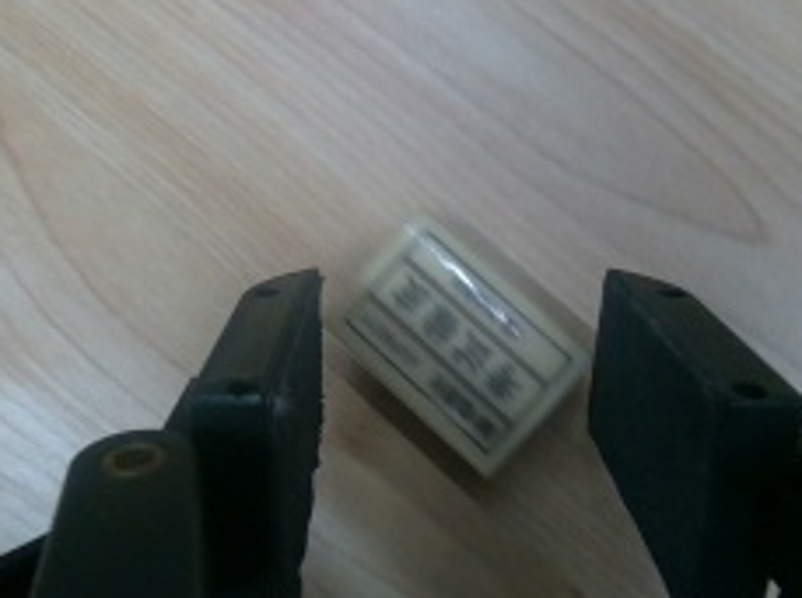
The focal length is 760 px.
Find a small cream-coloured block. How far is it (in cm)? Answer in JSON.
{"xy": [457, 347], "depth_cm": 10.9}
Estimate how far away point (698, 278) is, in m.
0.116
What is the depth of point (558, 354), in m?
0.103
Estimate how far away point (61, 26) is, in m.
0.132
